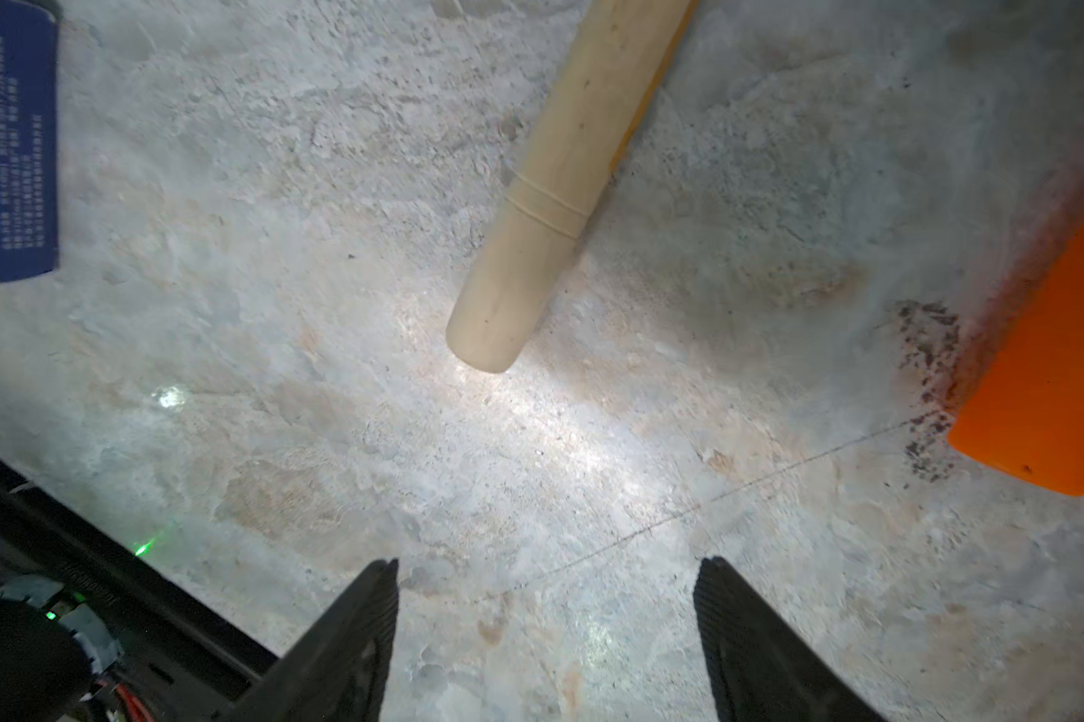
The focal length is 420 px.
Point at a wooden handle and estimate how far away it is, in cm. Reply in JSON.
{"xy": [544, 184], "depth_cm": 10.3}
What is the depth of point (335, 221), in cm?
14.3
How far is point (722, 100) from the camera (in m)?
0.112
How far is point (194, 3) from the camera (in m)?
0.131
